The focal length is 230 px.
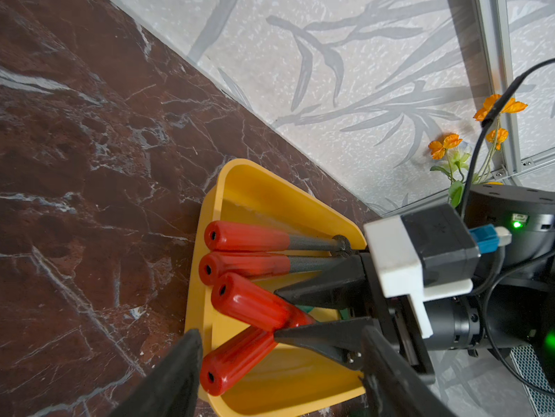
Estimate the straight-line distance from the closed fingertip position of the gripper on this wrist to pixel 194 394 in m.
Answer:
0.036

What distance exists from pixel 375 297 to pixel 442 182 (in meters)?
0.769

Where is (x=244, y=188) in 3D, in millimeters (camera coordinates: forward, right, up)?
(321, -45, 26)

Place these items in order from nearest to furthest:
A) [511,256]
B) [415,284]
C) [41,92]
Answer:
1. [415,284]
2. [511,256]
3. [41,92]

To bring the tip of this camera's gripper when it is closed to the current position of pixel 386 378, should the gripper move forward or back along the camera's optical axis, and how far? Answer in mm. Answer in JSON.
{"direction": "back", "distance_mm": 24}

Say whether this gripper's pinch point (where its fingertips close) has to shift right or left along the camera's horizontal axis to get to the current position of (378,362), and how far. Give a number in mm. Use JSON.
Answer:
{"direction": "right", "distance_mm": 32}

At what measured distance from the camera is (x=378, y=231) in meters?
0.126

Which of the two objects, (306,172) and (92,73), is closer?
(92,73)

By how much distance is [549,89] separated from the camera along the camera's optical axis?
0.490 m

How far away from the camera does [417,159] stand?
66.7cm

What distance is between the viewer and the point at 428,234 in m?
0.115

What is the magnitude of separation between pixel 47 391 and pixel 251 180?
0.806 feet

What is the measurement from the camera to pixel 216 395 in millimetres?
156

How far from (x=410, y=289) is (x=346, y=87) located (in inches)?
18.04

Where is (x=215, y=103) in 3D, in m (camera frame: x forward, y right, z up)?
(0.402, -0.106, 0.169)

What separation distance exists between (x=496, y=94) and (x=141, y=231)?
0.642 meters

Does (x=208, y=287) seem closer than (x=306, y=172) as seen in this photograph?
Yes

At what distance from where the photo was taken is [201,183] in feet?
1.053

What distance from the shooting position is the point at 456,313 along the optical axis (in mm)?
175

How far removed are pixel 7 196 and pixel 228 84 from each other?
0.367 m

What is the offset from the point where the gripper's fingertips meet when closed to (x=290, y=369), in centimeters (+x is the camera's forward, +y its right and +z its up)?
(20.6, 1.5, -14.4)

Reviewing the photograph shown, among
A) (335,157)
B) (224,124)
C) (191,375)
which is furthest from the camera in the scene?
(335,157)

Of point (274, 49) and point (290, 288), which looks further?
point (274, 49)

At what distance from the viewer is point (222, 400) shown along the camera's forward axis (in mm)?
174

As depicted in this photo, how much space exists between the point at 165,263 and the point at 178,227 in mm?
42

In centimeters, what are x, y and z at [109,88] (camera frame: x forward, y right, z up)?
(27.4, -19.5, 13.1)

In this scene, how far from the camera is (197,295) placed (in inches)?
8.28
